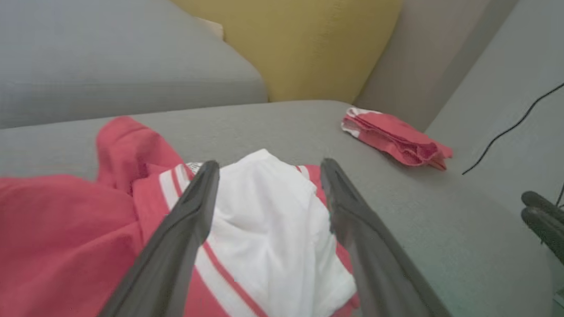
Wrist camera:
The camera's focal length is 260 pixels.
Input: Tell me how far it is between the grey sofa seat at (470,245) and the red cloth at (379,129). Roughly is fine. Write numbers in words.
Output: nineteen centimetres
Input: Which of the grey sofa seat at (470,245) and the red cloth at (379,129) is at the front, depth-wise?
Output: the grey sofa seat
Input: how long is the red cloth at (379,129)
Roughly is fine. Write numbers in words.
Output: twenty centimetres
